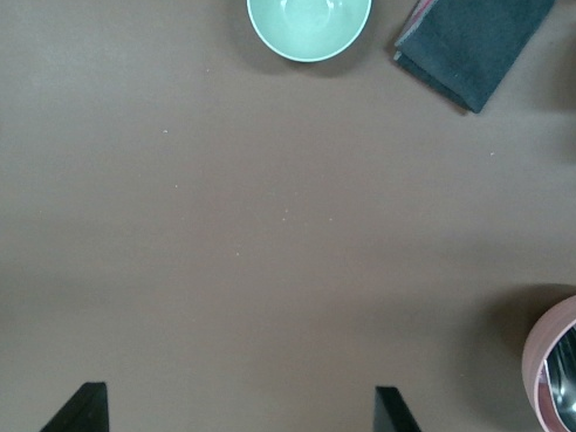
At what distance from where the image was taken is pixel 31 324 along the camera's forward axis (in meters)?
0.561

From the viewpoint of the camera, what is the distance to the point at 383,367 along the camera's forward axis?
1.866ft

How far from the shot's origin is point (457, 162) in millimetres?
523

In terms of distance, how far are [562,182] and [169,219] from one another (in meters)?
0.458

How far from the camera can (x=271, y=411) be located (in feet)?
1.904

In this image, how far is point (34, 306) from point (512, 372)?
60.9cm

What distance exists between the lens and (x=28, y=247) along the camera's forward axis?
54.3cm

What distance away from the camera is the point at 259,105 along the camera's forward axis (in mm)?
512

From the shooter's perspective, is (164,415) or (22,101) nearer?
(22,101)

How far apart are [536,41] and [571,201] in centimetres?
18.5

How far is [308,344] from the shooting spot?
564 mm

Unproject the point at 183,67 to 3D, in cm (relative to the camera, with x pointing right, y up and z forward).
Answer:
(-11.7, 16.5, 50.5)

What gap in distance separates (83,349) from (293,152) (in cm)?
36.5

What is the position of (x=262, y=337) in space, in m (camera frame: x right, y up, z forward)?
(-0.032, -0.153, 0.562)

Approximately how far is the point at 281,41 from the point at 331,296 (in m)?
0.297

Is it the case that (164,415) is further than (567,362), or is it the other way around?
(164,415)

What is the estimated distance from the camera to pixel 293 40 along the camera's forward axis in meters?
0.489

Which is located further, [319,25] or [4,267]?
[4,267]

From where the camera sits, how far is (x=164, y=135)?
51.8cm

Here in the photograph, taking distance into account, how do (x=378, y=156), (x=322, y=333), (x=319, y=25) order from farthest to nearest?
(x=322, y=333)
(x=378, y=156)
(x=319, y=25)

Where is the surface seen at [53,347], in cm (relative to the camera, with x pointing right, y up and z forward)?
(-30.3, -16.9, 56.6)

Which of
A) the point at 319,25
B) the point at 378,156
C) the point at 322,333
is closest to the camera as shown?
the point at 319,25

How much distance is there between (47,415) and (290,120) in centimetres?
50.1
